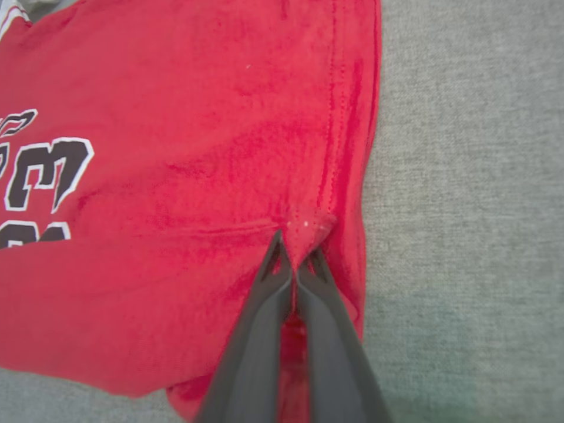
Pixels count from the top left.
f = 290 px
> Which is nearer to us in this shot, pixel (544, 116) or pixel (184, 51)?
pixel (544, 116)
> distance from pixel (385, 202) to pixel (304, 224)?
35 millimetres
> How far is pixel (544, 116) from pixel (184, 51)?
167 millimetres
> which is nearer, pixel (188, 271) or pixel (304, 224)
pixel (304, 224)
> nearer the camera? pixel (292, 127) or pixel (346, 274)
pixel (346, 274)
